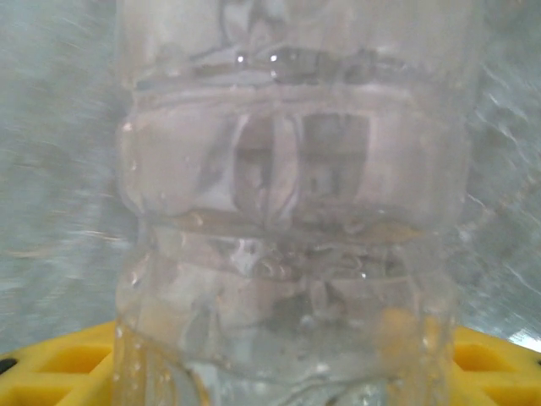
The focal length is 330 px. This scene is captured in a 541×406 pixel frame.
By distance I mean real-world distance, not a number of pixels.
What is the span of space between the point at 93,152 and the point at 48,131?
31 mm

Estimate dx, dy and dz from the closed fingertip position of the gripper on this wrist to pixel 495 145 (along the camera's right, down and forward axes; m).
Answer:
(0.078, -0.055, 0.022)

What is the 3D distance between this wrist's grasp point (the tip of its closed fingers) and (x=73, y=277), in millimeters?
116

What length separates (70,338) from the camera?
7.2 cm

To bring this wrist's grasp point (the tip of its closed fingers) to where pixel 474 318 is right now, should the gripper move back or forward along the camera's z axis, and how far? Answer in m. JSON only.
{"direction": "forward", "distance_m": 0.020}

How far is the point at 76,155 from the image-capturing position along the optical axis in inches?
6.35

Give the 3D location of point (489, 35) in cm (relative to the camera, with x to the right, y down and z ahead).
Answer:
(7.8, -5.9, 11.8)

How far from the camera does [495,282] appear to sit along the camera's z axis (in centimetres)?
11.2

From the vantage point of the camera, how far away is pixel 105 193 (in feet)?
0.51

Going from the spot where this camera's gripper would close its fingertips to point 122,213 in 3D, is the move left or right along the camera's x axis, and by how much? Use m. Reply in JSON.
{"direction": "left", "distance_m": 0.071}

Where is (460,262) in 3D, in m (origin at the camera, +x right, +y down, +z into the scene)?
(0.066, 0.022, 0.116)

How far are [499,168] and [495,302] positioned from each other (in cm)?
4.6

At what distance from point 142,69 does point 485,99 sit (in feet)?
0.41

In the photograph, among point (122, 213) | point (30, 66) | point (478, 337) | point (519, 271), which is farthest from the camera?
point (30, 66)

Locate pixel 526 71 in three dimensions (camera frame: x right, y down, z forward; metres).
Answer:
(0.088, -0.045, 0.114)

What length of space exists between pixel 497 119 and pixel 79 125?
0.594 feet

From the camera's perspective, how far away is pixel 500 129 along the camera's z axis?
0.12m

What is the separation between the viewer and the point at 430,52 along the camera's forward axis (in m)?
0.09

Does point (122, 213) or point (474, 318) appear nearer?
point (474, 318)

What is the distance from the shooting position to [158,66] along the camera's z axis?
12.0 cm

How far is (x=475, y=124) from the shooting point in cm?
11.7

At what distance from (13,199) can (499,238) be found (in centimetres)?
22.1

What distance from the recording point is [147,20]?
0.12 m

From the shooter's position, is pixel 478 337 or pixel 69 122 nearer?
pixel 478 337

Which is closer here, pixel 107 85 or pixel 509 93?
pixel 509 93

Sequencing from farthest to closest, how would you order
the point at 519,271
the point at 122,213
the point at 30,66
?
the point at 30,66, the point at 122,213, the point at 519,271
